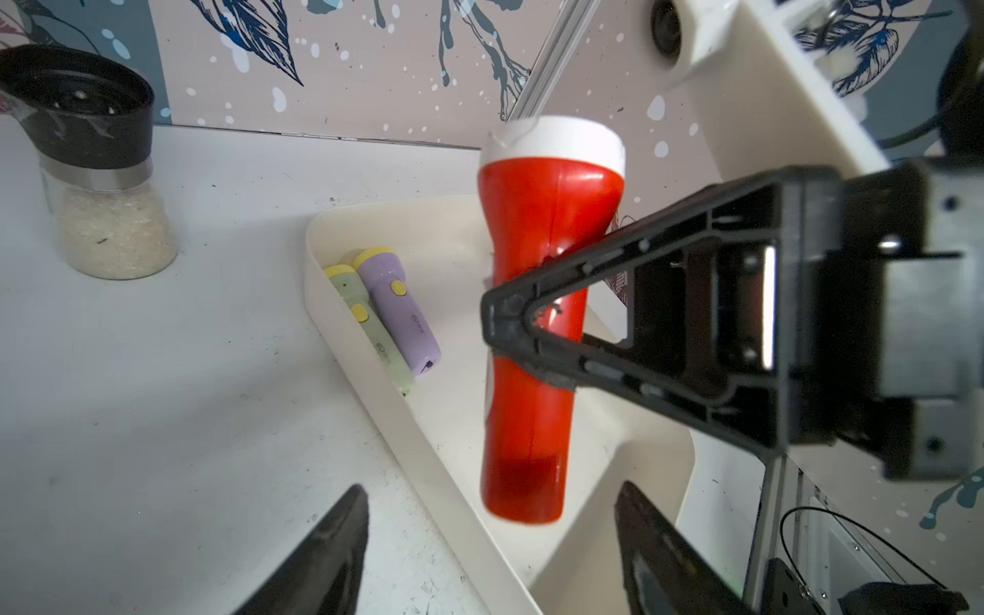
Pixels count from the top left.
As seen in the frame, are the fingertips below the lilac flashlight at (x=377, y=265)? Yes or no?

Yes.

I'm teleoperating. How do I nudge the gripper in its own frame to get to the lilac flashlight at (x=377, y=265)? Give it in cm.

Left: 10.6 centimeters, then down: 3.2 centimeters, then forward: 24.4 centimeters.

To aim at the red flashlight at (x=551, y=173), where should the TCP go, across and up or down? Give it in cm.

Right: 1.8 centimeters, then up: 7.3 centimeters.

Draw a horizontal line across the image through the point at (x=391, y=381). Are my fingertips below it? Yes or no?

Yes.

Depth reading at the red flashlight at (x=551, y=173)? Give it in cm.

10.0 centimeters.

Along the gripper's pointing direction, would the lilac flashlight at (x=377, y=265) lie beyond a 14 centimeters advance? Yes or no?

Yes.

